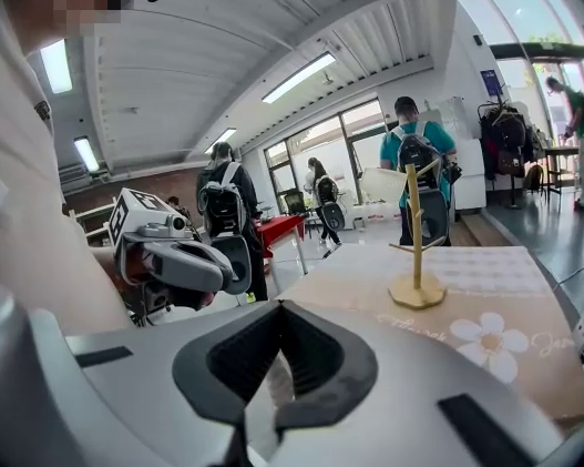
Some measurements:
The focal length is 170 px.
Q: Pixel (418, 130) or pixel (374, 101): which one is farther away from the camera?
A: Pixel (374, 101).
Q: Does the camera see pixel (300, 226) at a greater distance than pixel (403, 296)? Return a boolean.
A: True
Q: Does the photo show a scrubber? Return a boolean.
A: False
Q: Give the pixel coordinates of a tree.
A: (418, 242)
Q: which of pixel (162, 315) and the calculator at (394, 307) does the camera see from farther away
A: Can't see any calculator.
